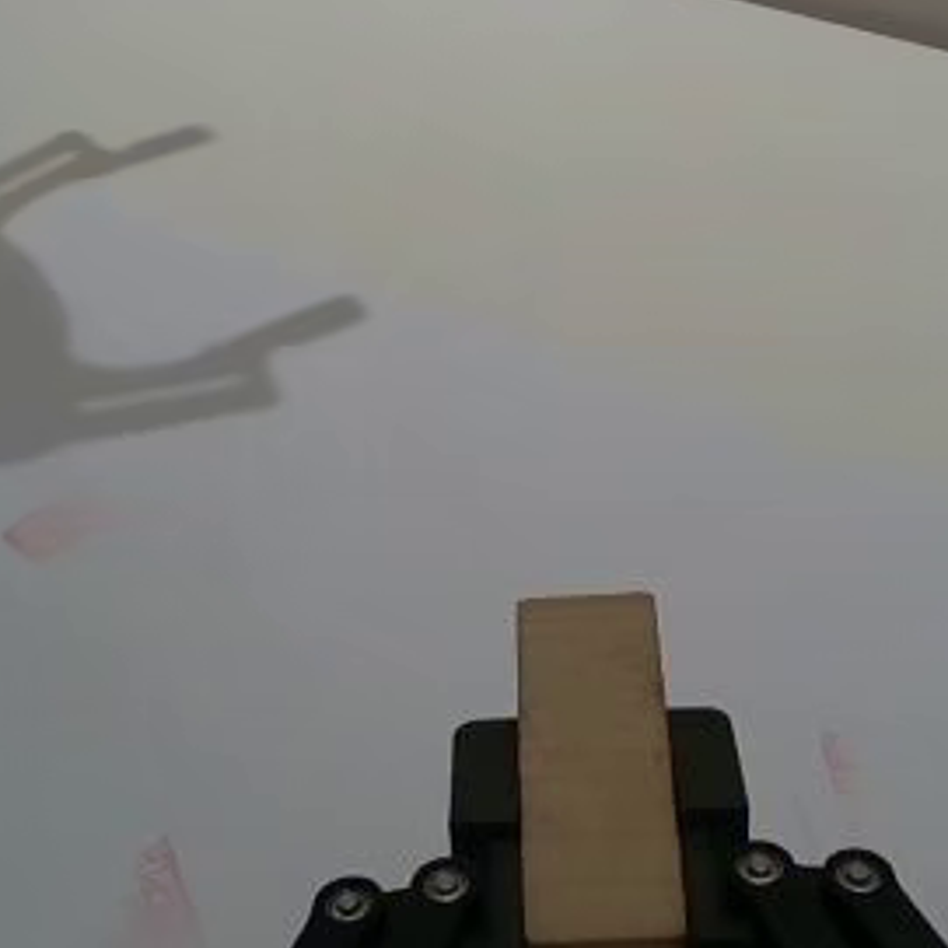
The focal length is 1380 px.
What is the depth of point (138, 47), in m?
0.39
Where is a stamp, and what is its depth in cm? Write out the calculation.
Pixel: (596, 694)
Edge pixels: (521, 816), (681, 812)
Size in pixels = √((681 - 521)² + (816 - 812)²) = 160 px
Actual size ≈ 1.8 cm
Distance = focal length × actual size / size in pixels = 1380 × 1.8 / 160 = 15.5 cm
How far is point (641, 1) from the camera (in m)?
0.42
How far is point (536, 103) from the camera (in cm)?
37.5
